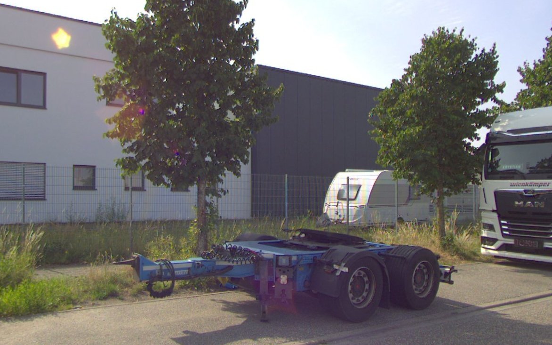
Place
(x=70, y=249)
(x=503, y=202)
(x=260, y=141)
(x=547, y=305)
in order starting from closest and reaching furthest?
(x=547, y=305) < (x=70, y=249) < (x=503, y=202) < (x=260, y=141)

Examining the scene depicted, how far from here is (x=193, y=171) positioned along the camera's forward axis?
7.92m

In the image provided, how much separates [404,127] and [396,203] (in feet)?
27.4

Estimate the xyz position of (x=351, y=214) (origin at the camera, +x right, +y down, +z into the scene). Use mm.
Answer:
(2970, 1641, 19039)

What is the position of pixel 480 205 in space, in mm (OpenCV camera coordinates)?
(4974, 805, 12160)

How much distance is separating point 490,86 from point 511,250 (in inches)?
168

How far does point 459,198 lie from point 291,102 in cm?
1031

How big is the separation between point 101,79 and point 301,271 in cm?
429

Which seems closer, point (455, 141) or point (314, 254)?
point (314, 254)

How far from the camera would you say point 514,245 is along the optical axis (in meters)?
11.6

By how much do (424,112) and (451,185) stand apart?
76.6 inches

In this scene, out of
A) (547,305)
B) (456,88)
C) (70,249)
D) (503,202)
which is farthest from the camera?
(456,88)

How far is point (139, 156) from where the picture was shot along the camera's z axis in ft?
26.4

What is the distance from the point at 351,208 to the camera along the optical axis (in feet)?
62.6

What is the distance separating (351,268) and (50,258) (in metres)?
7.01

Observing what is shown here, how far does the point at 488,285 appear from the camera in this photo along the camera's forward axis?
351 inches

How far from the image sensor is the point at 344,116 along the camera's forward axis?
30.7 m

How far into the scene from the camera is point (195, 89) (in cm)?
808

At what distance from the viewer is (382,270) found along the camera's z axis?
6969 millimetres

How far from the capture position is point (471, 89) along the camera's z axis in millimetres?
13009

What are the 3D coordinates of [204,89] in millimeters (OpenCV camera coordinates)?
(-1235, -1367, 7889)

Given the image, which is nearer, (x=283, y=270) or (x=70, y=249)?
(x=283, y=270)
